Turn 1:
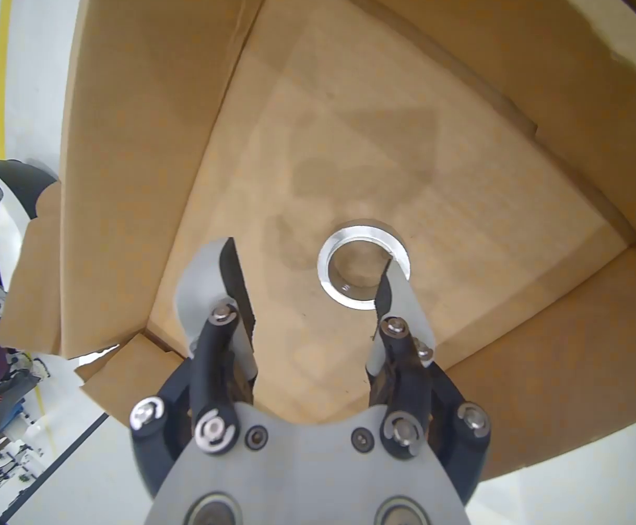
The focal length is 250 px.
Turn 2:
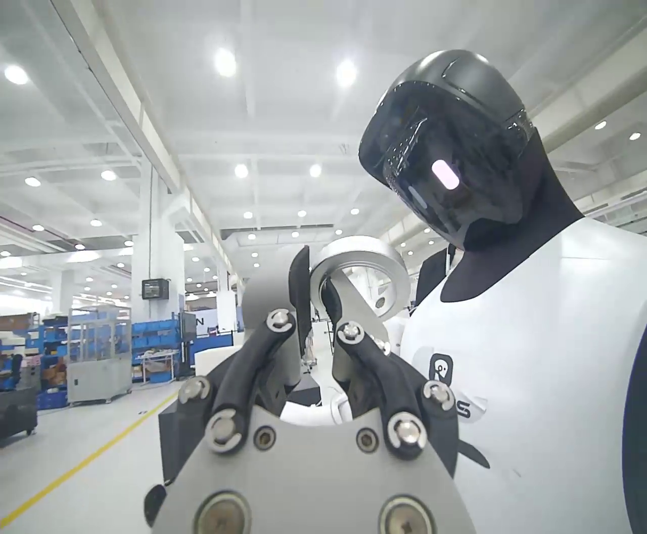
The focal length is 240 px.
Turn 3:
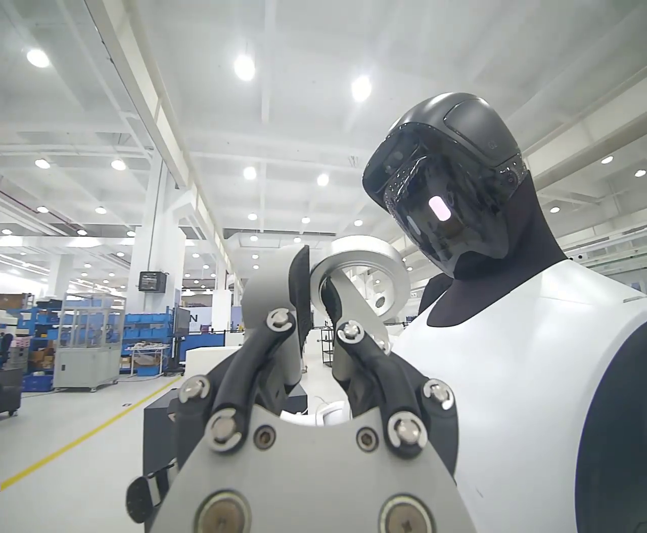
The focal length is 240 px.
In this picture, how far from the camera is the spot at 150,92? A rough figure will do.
144 inches
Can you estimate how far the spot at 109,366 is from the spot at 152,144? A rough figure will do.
187 inches
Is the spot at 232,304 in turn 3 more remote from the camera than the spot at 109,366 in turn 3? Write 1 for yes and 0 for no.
1
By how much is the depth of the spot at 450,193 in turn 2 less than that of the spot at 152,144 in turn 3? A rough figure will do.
177 inches
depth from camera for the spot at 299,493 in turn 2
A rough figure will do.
2 inches
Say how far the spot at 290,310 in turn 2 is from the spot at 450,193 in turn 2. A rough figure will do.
11 inches
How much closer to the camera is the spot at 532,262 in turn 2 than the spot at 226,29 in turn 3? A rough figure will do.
117 inches
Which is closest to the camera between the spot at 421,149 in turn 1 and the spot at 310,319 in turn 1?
The spot at 421,149 in turn 1
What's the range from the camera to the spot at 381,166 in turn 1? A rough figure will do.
5 inches
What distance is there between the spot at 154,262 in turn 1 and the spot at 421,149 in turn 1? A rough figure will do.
7 inches
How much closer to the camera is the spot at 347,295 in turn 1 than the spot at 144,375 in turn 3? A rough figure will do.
224 inches
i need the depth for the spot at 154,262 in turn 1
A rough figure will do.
7 inches
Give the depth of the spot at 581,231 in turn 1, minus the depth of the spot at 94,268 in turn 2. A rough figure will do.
-254 inches
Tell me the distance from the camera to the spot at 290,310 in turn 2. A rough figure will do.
4 inches
